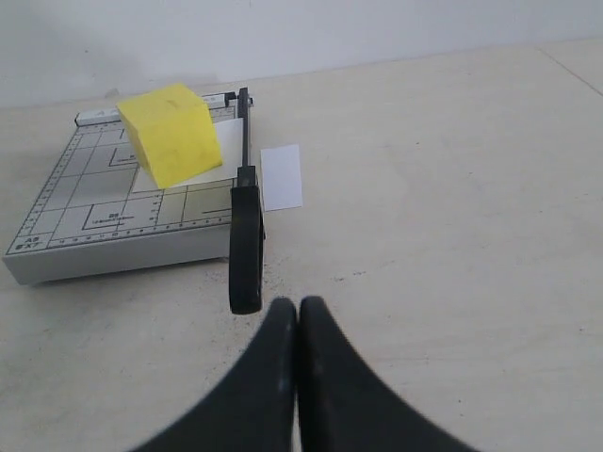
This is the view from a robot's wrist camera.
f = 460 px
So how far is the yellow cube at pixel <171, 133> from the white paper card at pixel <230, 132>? Somewhere around 9.4 cm.
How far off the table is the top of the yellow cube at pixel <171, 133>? Its top is 9.7 cm up.
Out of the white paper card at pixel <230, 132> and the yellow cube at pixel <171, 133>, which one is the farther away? My answer is the white paper card.
